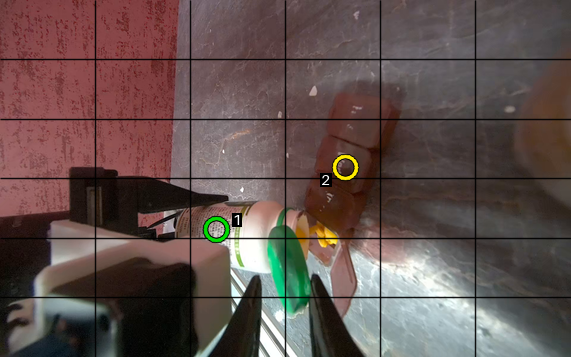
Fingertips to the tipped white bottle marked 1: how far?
Approximately 7.3 centimeters.

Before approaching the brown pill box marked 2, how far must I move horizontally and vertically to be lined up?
Shift it 4.4 centimeters right and 3.1 centimeters up.

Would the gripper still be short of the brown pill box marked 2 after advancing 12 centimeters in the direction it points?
No.

